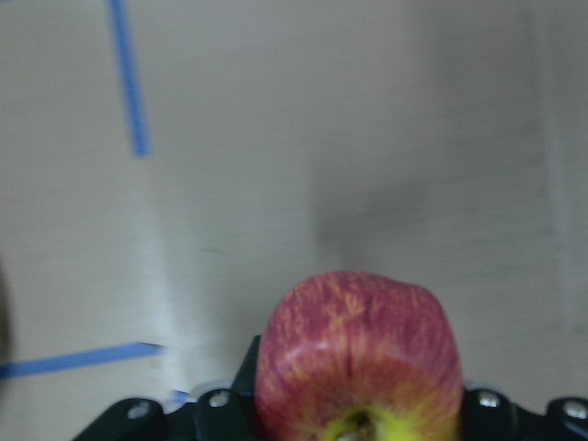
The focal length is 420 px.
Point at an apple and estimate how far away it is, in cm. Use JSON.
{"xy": [358, 358], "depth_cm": 10.4}
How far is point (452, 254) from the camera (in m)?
0.244
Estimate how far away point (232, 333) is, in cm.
25.5
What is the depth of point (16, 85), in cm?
25.3
